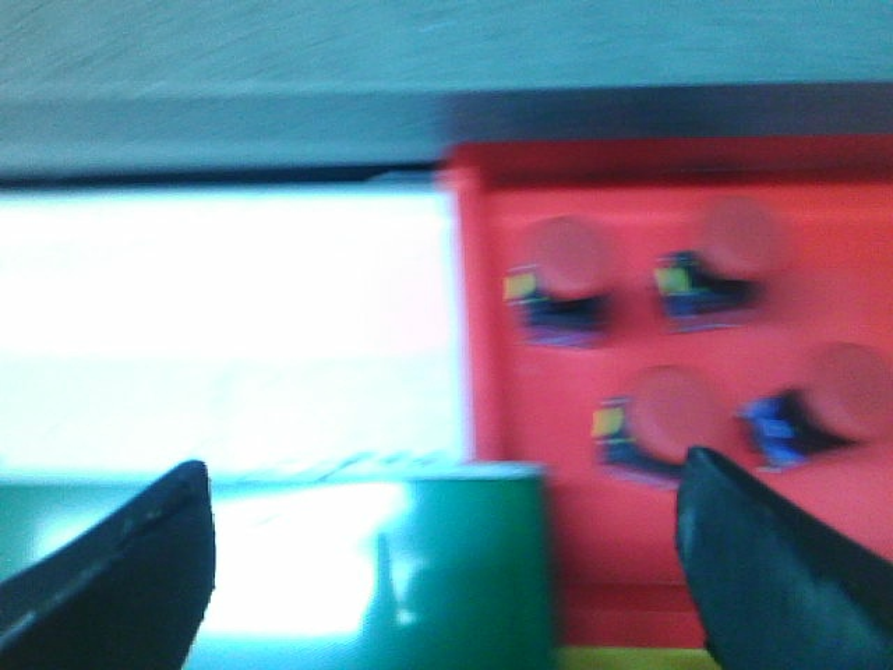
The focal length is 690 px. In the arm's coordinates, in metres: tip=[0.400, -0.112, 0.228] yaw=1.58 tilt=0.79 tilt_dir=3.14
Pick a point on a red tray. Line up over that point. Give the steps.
Red tray: pixel (826, 187)
Where the gripper would land: (454, 574)
Error right in the picture ≈ 0.207 m
Error up in the picture ≈ 0.200 m
Picture right, in the arm's axes = (cos(yaw), sin(yaw)) = (cos(1.58), sin(1.58)) = (-0.009, 1.000)
Picture up, in the arm's axes = (-sin(yaw), cos(yaw)) = (-1.000, -0.009)
Move = error right * picture right + error up * picture up = 0.207 * (-0.009, 1.000) + 0.200 * (-1.000, -0.009) = (-0.202, 0.205) m
New position = tip + move = (0.400, -0.112) + (-0.202, 0.205) = (0.198, 0.093) m
Length of the move = sqrt((-0.202)^2 + 0.205^2) = 0.288 m
Lined up to begin with (within 0.02 m)? 0.288 >= 0.02, so no
